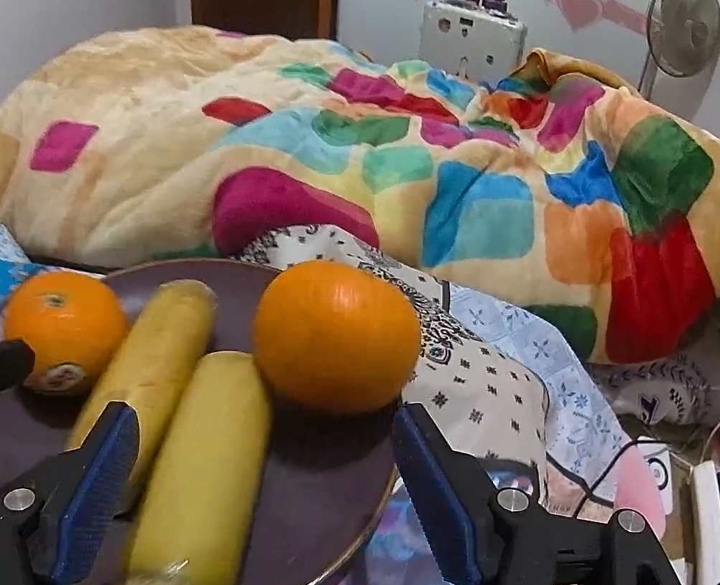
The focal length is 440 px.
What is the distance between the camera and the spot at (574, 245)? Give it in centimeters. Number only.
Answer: 41.7
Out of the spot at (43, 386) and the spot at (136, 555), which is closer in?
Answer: spot at (136, 555)
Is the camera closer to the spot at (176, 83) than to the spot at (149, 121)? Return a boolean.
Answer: False
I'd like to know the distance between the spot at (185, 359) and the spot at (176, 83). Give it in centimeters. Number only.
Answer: 60.7
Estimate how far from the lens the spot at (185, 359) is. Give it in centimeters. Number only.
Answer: 16.9
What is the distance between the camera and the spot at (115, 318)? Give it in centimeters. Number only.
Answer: 17.5
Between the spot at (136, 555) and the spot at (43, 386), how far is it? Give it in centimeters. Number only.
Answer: 9.5
